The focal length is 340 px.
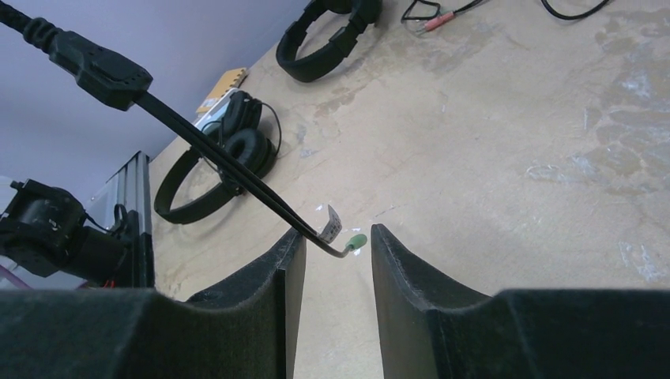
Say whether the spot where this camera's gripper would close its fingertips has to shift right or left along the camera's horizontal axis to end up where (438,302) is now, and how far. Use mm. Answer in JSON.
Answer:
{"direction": "right", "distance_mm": 20}

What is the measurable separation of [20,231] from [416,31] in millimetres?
499

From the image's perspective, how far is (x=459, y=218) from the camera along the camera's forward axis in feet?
0.841

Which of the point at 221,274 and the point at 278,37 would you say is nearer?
the point at 221,274

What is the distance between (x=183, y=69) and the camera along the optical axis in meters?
0.645

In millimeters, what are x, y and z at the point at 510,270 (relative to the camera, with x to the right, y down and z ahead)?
(108, 48, 218)

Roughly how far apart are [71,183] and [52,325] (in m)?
0.818

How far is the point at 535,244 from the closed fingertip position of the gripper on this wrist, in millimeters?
144

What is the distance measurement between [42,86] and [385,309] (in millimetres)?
733

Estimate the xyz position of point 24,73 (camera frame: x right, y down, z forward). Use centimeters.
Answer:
(-51.5, -19.8, 55.2)

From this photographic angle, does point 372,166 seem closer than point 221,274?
Yes

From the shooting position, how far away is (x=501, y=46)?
0.326 metres

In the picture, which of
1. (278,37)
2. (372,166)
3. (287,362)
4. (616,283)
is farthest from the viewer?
(278,37)

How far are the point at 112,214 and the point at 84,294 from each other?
67.1 cm

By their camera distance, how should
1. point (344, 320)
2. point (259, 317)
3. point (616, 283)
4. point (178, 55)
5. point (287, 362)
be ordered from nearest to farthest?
point (259, 317)
point (287, 362)
point (616, 283)
point (344, 320)
point (178, 55)

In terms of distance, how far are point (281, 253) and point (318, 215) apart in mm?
229

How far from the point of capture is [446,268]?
0.241 m

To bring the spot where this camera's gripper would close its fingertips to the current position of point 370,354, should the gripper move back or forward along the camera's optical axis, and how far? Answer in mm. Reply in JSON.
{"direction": "forward", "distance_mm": 87}

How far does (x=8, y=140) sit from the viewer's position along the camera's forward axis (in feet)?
1.935

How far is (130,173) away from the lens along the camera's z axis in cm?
66.0

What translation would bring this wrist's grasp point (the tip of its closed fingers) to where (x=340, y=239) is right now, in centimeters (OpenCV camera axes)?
(0.1, 2.4, 15.6)

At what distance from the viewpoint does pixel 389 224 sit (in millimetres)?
286

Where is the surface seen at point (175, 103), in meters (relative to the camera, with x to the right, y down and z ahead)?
(-0.327, -0.181, 0.671)

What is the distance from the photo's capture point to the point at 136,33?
0.584 metres

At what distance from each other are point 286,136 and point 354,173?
0.465ft

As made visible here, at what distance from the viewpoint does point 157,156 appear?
64.5 cm

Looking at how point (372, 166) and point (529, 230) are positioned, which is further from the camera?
point (372, 166)
